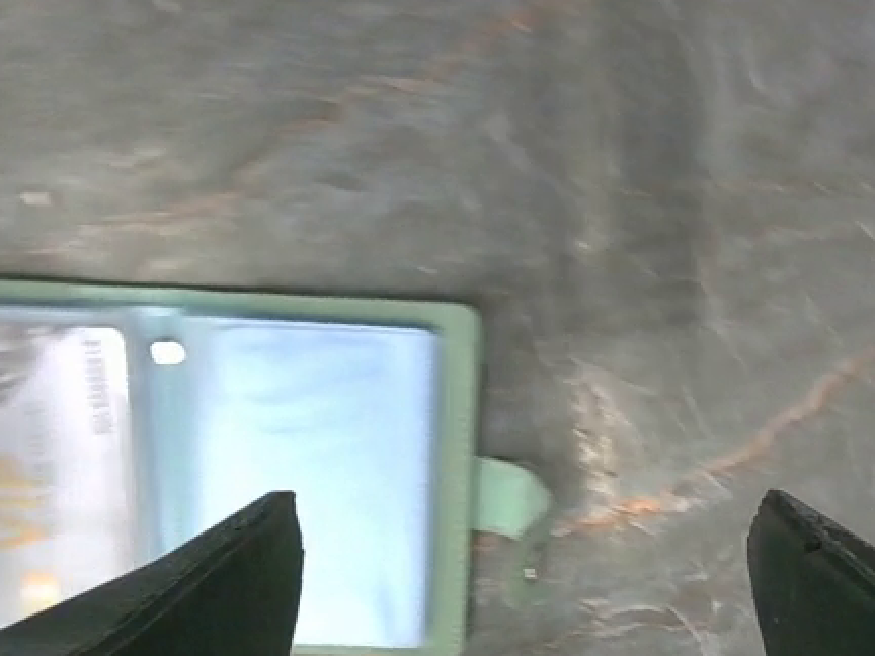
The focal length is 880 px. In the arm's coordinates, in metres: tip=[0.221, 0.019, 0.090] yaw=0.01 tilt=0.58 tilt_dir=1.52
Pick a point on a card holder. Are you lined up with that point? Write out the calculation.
Card holder: at (158, 458)
Going straight down, the gripper lands at: (516, 373)
Gap right in the picture ≈ -0.093 m
Gap up in the picture ≈ -0.019 m
Picture right, in the arm's axes = (cos(yaw), sin(yaw)) = (cos(0.01), sin(0.01)) = (1.000, 0.010)
Picture up, in the arm's axes = (-sin(yaw), cos(yaw)) = (-0.010, 1.000)
Move = gap right × picture right + gap up × picture up = -0.093 × (1.000, 0.010) + (-0.019) × (-0.010, 1.000) = (-0.093, -0.020) m
Goal = tip + move = (0.221, 0.019) + (-0.093, -0.020) = (0.128, -0.001) m
Length of the move = √((-0.093)² + (-0.020)²) = 0.095 m
Lined up (within 0.02 m)? 0.095 ≥ 0.02, so no
